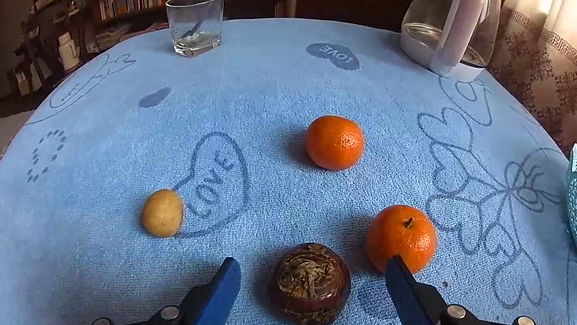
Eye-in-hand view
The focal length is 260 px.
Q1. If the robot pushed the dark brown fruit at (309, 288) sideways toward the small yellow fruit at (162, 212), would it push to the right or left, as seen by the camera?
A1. Left

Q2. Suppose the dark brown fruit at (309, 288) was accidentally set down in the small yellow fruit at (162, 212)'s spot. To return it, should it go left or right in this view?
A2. Right

